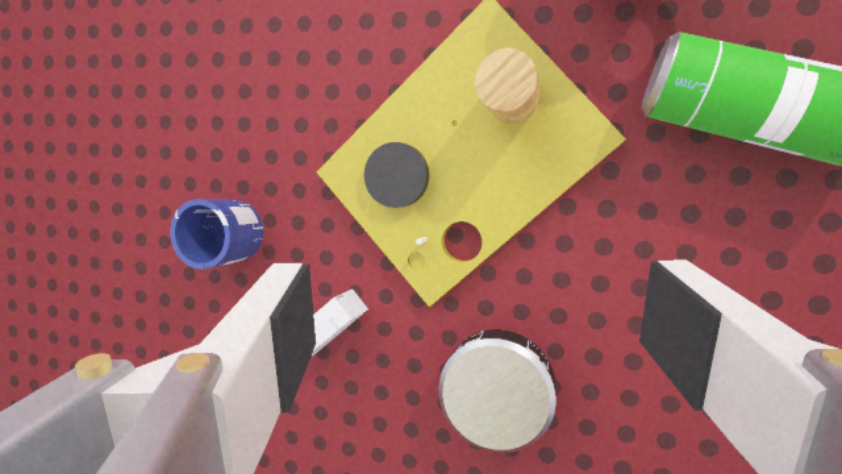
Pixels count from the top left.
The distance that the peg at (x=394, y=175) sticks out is 10 millimeters.
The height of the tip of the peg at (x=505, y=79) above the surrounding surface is 55 millimeters.
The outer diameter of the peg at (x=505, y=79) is 38 millimeters.
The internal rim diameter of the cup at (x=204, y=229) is 47 millimeters.
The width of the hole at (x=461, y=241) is 32 millimeters.
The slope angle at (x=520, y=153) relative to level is 0°.
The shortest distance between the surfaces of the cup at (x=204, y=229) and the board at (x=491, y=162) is 70 millimeters.
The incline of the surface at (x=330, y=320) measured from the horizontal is 0°.
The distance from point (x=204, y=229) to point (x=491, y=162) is 256 millimeters.
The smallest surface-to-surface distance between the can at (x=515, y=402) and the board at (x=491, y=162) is 37 millimeters.
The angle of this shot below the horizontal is 74°.
